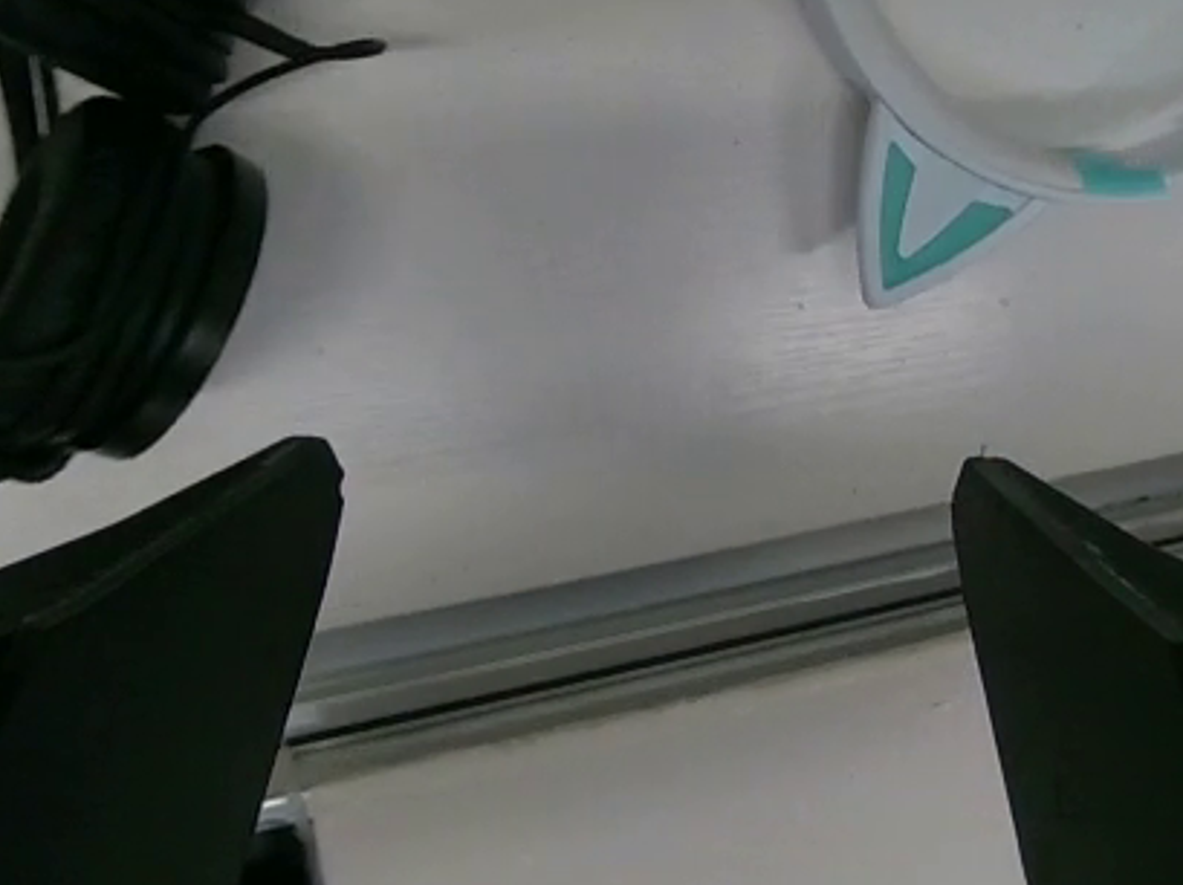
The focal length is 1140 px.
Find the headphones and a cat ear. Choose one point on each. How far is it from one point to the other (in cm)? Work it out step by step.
Headphones: at (117, 273), depth ≈ 19.8 cm
Cat ear: at (932, 215), depth ≈ 28.0 cm
Offset across the image ≈ 16.1 cm
Depth offset = 28.0 − 19.8 = 8.2 cm
Straight-line distance = √(offset across the image² + depth offset²) = √(16.1² + 8.2²) = 18.1 cm
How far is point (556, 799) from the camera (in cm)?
32.6
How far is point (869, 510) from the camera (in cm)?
33.3
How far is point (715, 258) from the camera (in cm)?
29.5
